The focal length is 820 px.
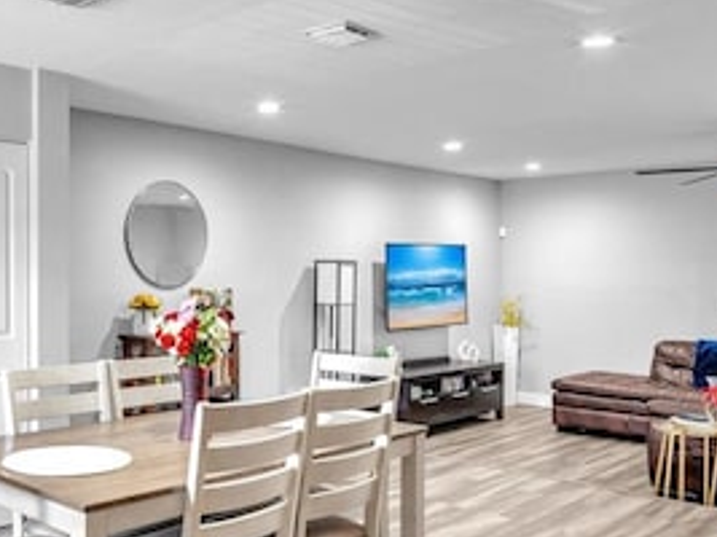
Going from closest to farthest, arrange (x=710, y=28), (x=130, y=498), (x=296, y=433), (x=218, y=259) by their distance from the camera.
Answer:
(x=130, y=498) < (x=296, y=433) < (x=710, y=28) < (x=218, y=259)

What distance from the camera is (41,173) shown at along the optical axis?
4.22 m

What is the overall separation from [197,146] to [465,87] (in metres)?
2.08

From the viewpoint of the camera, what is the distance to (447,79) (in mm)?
4710

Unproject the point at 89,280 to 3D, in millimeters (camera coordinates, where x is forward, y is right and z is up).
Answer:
(5197, -1768, -78)

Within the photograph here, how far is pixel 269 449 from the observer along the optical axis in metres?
2.38

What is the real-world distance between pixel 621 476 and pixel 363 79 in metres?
3.33

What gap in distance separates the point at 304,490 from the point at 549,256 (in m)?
7.23

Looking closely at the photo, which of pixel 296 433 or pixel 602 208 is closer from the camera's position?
pixel 296 433

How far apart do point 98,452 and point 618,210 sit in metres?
7.40

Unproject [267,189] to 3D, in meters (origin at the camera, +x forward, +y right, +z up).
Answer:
(6.65, -0.76, 0.63)

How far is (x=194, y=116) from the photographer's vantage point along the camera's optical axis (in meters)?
5.51

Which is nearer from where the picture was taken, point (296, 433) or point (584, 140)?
point (296, 433)

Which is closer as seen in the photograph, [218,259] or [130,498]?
[130,498]

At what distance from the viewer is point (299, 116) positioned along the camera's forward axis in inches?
223

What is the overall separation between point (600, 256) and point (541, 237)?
67 centimetres

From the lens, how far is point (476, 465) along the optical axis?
6.17m

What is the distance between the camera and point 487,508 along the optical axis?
16.6 ft

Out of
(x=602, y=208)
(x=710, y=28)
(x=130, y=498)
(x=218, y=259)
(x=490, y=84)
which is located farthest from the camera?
(x=602, y=208)

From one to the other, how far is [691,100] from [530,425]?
352 centimetres

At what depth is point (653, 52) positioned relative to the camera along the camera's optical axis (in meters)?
4.28

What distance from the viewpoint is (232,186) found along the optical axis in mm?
6314

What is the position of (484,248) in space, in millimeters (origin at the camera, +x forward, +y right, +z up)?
(9565, 1314, 210)
